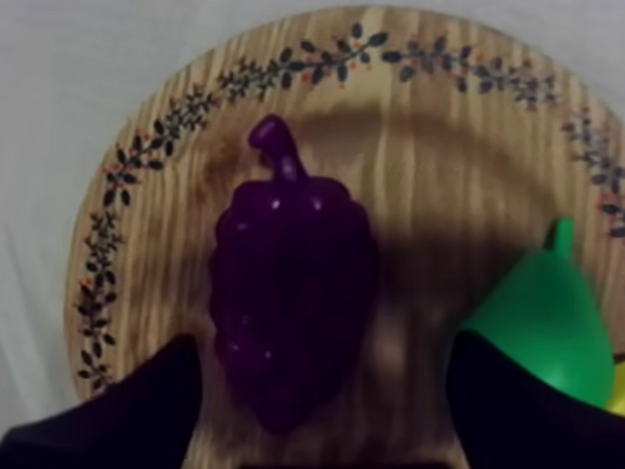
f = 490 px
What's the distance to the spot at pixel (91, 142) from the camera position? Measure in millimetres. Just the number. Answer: 263
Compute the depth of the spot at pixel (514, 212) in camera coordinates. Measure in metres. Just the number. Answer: 0.206
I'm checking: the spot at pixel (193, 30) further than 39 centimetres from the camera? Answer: No
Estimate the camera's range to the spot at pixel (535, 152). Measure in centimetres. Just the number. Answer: 19.9
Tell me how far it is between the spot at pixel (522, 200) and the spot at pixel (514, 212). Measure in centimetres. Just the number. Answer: 0.7
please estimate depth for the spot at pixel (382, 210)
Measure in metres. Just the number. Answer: 0.222
